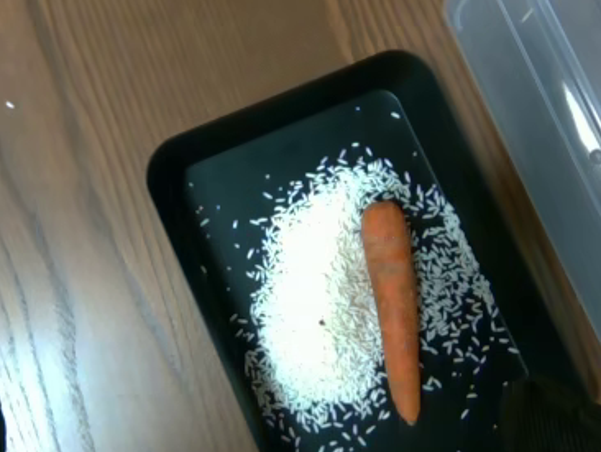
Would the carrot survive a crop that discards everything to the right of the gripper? no
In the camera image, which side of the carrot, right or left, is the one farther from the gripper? right
